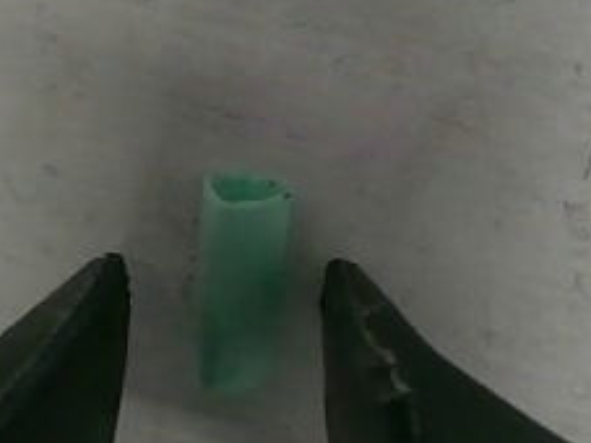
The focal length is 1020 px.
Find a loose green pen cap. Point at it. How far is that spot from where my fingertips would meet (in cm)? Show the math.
Where the fingertips would meet: pixel (223, 288), depth ≈ 14.9 cm
Loose green pen cap: pixel (243, 295), depth ≈ 14.6 cm
Ahead = object depth - fingertip depth = 14.6 - 14.9 = -0.3 cm
Right of the fingertips ≈ 0.3 cm
Down from the fingertips ≈ 0.1 cm
Total distance = sqrt(ahead^2 + right^2 + down^2) = sqrt((-0.3)^2 + 0.3^2 + 0.1^2) = 0.4 cm
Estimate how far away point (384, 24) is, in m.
0.137
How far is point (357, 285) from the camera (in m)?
0.136
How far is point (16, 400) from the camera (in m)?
0.093
